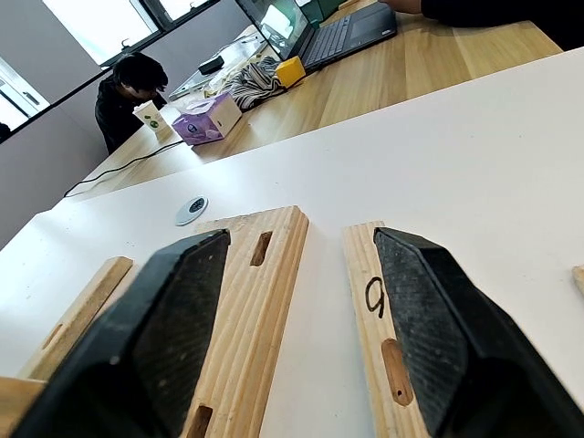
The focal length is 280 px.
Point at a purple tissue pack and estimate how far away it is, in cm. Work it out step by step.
Location: (205, 120)
Edge pixels: (174, 128), (240, 111)
Size in the image = sqrt((240 - 174)**2 + (128 - 111)**2) = 68 px
Actual size ~ 14.8 cm
Depth = focal length * actual size / size in the image = 280 * 14.8 / 68 = 60.9 cm
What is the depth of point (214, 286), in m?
0.088
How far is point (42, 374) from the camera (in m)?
0.283
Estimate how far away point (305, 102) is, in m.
0.519
